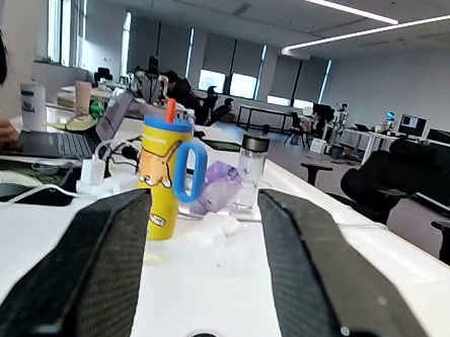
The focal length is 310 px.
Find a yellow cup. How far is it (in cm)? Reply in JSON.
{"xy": [166, 140], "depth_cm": 49.5}
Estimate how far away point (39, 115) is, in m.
1.207
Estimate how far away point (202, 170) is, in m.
0.487
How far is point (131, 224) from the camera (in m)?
0.081
